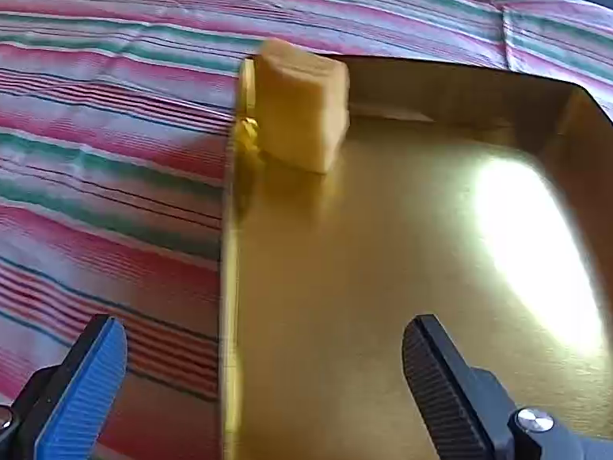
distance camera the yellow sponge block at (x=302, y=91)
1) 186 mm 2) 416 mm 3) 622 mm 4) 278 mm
4

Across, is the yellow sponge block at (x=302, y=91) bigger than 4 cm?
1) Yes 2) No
1

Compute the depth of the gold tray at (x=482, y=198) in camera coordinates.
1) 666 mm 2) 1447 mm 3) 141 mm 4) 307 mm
4

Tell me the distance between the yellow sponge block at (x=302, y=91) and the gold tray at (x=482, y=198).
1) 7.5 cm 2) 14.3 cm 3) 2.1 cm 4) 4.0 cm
2

